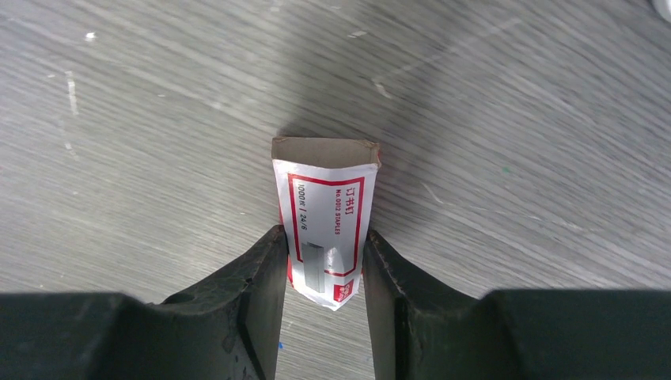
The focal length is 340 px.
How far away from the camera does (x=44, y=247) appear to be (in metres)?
0.171

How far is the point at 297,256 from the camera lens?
139 millimetres

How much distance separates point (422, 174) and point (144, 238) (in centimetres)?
13.1

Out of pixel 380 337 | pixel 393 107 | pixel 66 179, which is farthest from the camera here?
pixel 66 179

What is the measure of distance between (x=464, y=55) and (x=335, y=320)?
5.74 inches

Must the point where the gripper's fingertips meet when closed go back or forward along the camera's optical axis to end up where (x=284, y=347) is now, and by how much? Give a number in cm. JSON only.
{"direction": "forward", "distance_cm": 6.0}

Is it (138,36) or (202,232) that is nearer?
(138,36)

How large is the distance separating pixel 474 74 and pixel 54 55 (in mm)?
137

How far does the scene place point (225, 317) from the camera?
0.191 ft

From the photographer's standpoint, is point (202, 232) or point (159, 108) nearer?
point (159, 108)

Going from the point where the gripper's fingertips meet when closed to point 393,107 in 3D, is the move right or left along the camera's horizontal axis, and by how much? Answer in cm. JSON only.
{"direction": "right", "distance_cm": 2.4}

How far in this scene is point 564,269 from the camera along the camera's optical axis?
0.499 feet

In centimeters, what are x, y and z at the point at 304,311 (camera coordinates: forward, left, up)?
(18.6, 1.5, -6.4)

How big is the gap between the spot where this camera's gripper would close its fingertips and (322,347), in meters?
0.093

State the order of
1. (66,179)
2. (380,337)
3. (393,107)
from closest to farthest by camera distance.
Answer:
(380,337)
(393,107)
(66,179)

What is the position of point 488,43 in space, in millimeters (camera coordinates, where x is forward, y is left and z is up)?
(100, -46, 45)

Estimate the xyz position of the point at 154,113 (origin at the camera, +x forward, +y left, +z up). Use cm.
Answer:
(12.2, 6.4, 2.9)

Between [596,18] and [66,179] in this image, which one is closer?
[596,18]

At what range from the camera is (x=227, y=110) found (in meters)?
0.120

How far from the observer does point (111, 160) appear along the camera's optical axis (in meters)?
0.136

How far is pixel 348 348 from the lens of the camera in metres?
0.204

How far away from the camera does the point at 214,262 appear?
0.549 feet

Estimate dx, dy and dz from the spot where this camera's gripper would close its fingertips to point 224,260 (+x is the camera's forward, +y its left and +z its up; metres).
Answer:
(0.016, 0.049, -0.014)

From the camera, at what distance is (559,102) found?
10.9cm

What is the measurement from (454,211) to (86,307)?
0.128m

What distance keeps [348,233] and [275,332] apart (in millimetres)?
42

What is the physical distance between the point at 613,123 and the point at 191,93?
0.465ft
